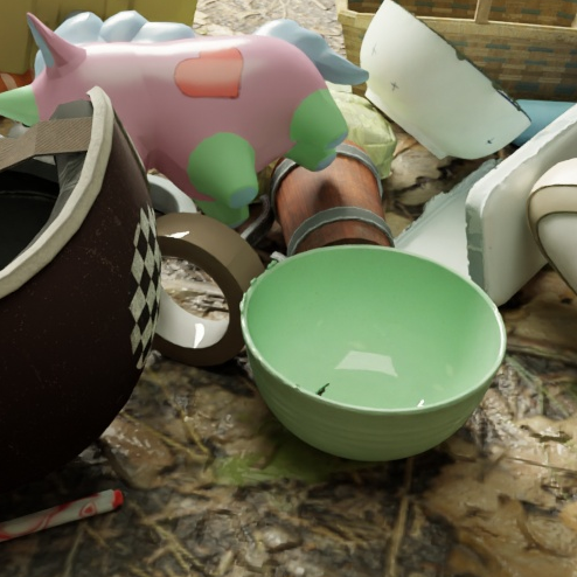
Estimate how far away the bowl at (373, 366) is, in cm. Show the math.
Edges: (244, 339), (507, 341)
True span ≈ 15.2 cm
Span in pixels = √((507 − 244)² + (341 − 339)²) = 263 px
Focal length ≈ 1070 px
Distance = focal length × true span / span in pixels = 1070 × 15.2 / 263 = 61.8 cm
